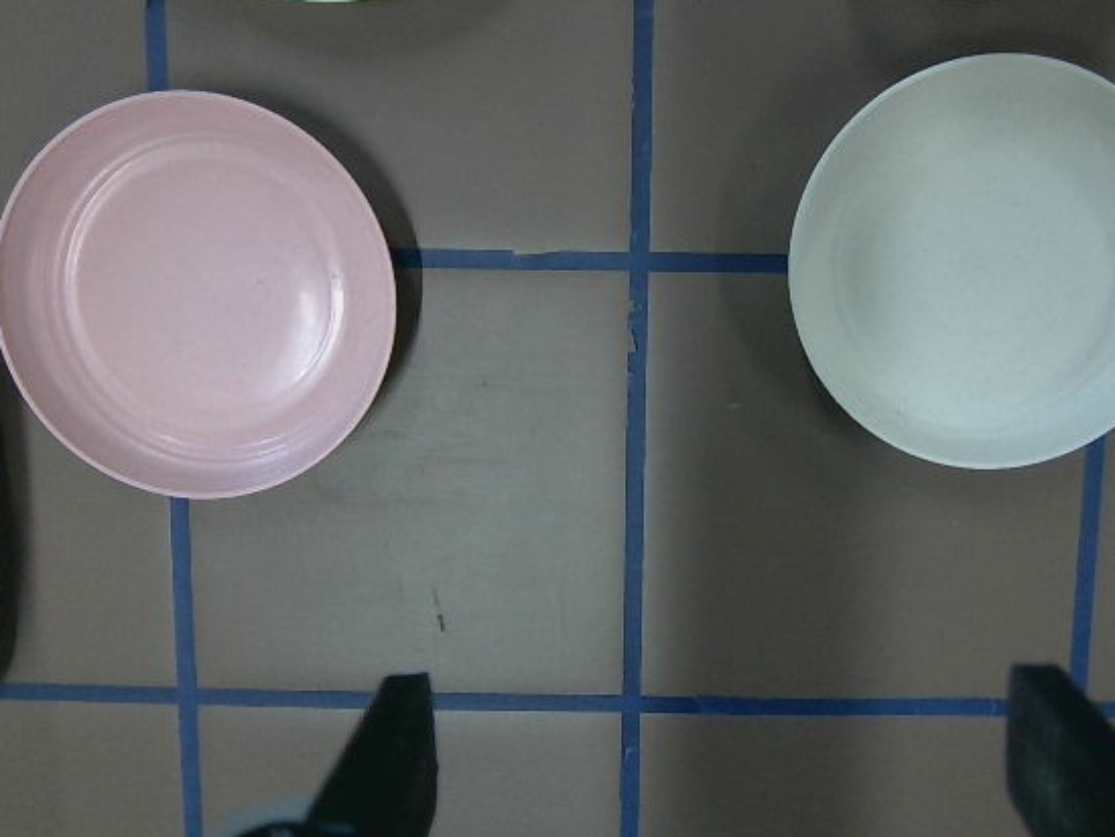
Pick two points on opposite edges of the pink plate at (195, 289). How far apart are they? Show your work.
True size ≈ 20.2 cm
Opposite edges: (193, 92), (193, 496)
Size in the image = 496 - 92 = 404 px
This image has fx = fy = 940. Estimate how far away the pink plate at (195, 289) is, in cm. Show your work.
Distance = focal length * true size / size in the image = 940 * 20.2 / 404 = 47.0 cm
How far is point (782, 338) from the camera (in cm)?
48.9
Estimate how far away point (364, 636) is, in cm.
51.1
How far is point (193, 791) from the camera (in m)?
0.52
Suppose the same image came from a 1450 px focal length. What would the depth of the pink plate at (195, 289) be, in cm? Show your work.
Distance = focal length * true size / size in the image = 1450 * 20.2 / 404 = 72.5 cm
